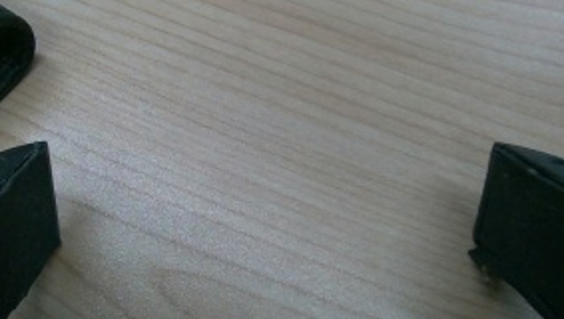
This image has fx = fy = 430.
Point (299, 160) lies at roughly 10.5 centimetres from the camera.
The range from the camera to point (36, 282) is 8.7 centimetres.
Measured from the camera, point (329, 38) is 12.0 centimetres away.
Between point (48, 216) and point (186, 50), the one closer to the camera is point (48, 216).
